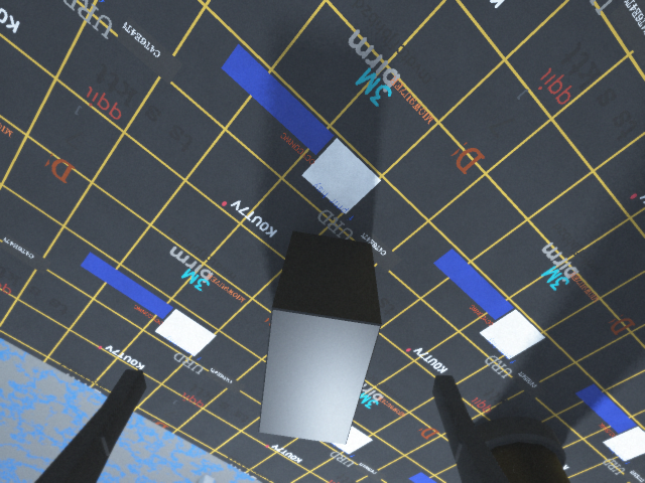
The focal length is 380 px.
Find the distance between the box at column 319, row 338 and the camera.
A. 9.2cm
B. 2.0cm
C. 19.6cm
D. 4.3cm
C

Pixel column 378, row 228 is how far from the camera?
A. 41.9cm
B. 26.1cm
B

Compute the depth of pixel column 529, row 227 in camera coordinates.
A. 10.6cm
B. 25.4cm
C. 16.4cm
B

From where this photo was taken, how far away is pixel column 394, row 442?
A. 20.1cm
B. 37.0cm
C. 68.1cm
B

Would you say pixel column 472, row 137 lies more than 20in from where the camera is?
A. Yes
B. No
B

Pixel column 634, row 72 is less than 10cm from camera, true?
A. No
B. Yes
A

